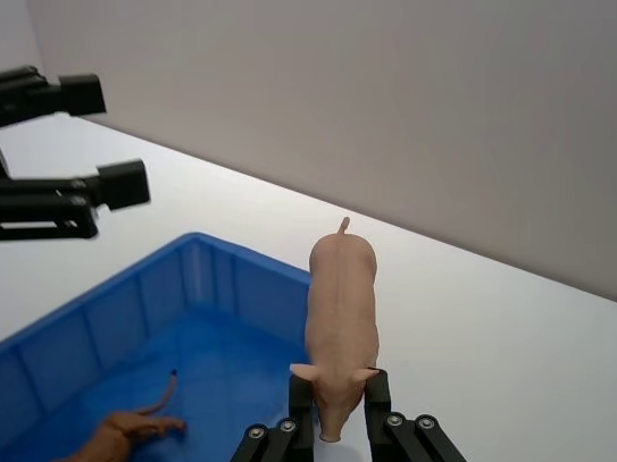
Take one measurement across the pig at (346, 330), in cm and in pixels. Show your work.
Real size ~ 2.8 cm
Opposite edges: (307, 324), (377, 336)
Size in pixels = sqrt((377 - 307)**2 + (336 - 324)**2) = 71 px
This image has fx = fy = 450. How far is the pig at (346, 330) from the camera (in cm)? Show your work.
Depth = focal length * real size / size in pixels = 450 * 2.8 / 71 = 17.7 cm
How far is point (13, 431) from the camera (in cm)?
28.8
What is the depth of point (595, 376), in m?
0.40
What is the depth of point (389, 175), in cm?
57.4
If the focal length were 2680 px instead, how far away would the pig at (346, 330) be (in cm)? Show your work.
Depth = focal length * real size / size in pixels = 2680 * 2.8 / 71 = 105.7 cm
